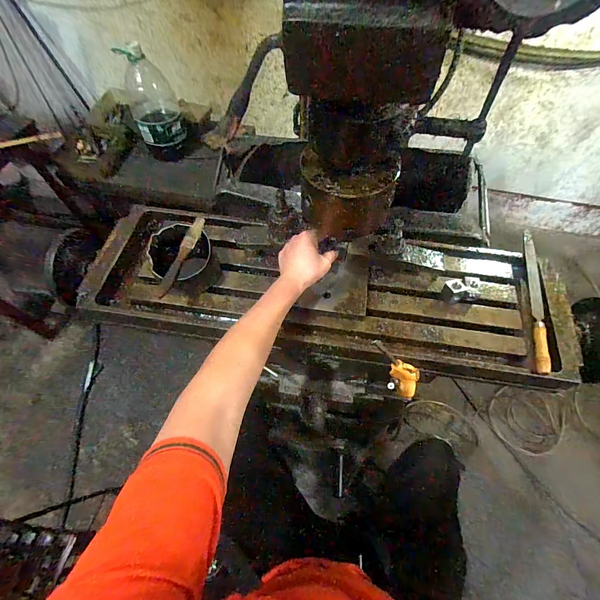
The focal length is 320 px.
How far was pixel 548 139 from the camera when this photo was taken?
55.02 inches

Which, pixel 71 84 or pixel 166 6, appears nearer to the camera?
pixel 166 6

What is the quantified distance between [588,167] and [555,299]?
142.0 cm

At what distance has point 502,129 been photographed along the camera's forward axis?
1401 mm

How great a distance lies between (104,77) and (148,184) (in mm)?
701

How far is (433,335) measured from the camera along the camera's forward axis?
0.499 m

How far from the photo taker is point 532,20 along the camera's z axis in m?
0.201

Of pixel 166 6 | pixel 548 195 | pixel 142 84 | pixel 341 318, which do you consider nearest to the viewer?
pixel 341 318

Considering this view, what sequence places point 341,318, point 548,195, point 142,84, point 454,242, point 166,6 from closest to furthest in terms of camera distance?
point 341,318, point 454,242, point 142,84, point 166,6, point 548,195

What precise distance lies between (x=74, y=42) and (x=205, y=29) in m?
0.680

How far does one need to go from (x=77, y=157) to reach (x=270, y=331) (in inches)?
53.09

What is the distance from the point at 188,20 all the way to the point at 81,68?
67.9 centimetres

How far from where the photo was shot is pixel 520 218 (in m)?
1.739

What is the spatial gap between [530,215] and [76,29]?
236.4 cm

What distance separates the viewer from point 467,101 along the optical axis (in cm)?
133.6

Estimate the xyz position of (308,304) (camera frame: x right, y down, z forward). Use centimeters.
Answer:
(1.4, 0.9, 52.1)

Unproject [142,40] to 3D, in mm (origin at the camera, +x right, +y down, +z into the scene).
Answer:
(-668, -1099, 1456)

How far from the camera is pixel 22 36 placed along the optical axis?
153.3 cm

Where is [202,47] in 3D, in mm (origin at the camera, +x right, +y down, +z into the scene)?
(-407, -1057, 1430)

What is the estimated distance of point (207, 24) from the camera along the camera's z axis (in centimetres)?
136.3

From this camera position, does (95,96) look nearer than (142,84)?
No

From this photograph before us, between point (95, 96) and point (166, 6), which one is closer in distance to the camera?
point (166, 6)

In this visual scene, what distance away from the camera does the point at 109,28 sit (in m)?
1.444
